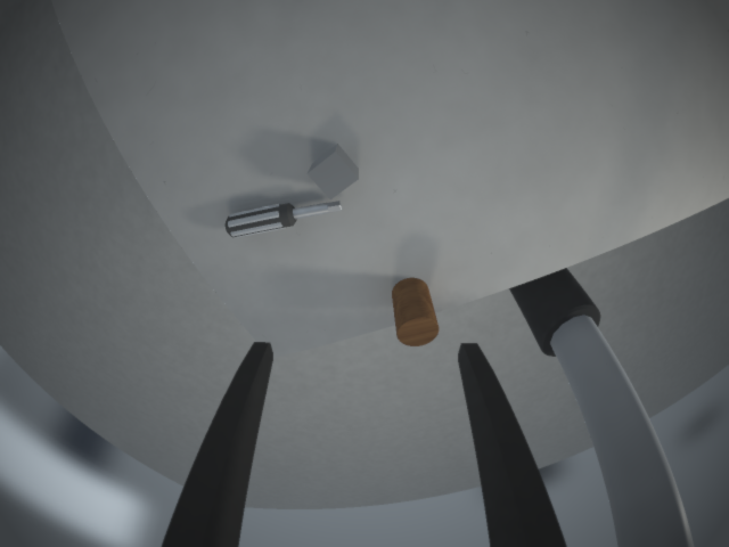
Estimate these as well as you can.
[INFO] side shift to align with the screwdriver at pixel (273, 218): 72 mm left
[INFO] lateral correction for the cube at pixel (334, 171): 22 mm left
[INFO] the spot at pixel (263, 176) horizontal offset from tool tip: 82 mm left
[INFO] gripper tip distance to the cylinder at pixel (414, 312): 138 mm
